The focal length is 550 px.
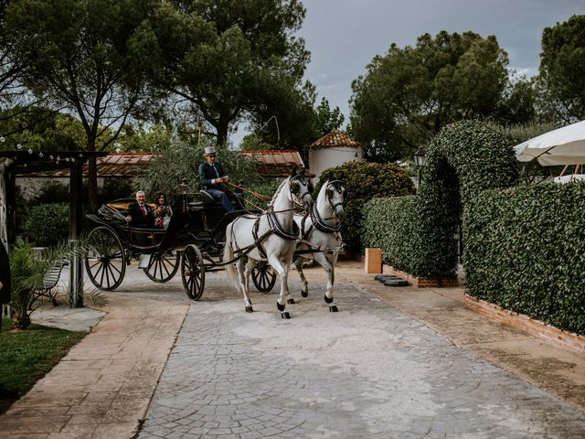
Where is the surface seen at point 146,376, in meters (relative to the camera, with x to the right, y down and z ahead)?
(-1.45, 1.56, 5.44)

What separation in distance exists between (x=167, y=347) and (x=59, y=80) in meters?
17.7

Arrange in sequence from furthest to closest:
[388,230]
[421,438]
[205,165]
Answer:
[388,230]
[205,165]
[421,438]

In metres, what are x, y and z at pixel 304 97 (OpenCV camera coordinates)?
(0.63, -6.23, 27.91)

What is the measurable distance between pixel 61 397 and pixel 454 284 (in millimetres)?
8740

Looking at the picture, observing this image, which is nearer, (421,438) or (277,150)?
(421,438)

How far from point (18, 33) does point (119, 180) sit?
6.91 metres

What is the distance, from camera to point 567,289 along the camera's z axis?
6.05 metres

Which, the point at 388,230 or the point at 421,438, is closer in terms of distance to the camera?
the point at 421,438

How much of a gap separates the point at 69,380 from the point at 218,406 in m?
1.69

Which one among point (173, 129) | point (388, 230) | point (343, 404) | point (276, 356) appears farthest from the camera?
point (173, 129)

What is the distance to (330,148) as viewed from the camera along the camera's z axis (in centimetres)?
2953

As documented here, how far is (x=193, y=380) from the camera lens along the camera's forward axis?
5348 millimetres

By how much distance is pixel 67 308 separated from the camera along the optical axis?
30.8 ft

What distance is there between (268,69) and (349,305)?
63.0 feet

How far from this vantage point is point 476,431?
393 cm

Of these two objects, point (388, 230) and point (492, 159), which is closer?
point (492, 159)

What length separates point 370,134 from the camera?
115 feet

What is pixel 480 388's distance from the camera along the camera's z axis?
490cm

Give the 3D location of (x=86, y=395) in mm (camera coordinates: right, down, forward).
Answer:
(-1825, 1558, 4836)

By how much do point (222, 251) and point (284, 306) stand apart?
2.76 meters

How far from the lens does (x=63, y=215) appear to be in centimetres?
2089

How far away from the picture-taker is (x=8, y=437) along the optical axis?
12.7ft
